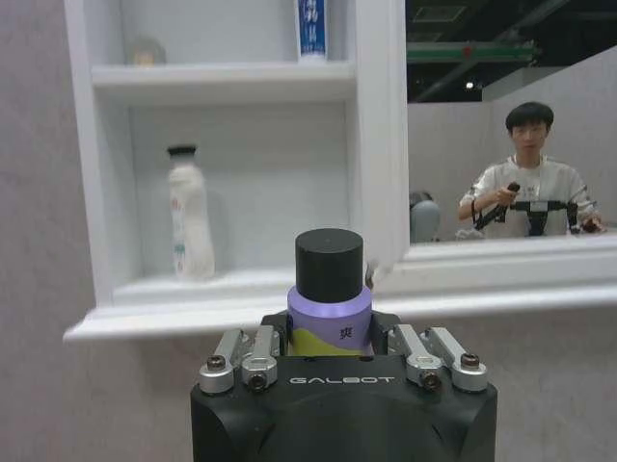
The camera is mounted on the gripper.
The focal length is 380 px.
Operator: In terms of distance from the camera, does pixel <42, 398> exceed pixel <103, 66>? (yes/no)
Robot: yes
Operator: How far is pixel <547, 417> away from pixel <528, 34>? No need to be exact. Spell it out.
Robot: fifty-one centimetres
Operator: How far back from the lens is pixel <104, 118>? No need to be exact. Spell it out.
Robot: thirty-nine centimetres
Operator: I'd like the distance from the camera to pixel <547, 417>. No need to be exact. Spell it out.
Robot: fifty-four centimetres
Operator: Does pixel <177, 100> sit beyond the 33 centimetres mark from the camera? (yes/no)
Robot: yes
Operator: What depth does the camera see pixel <528, 34> at? No need to be exact. Spell it out.
Robot: forty-one centimetres
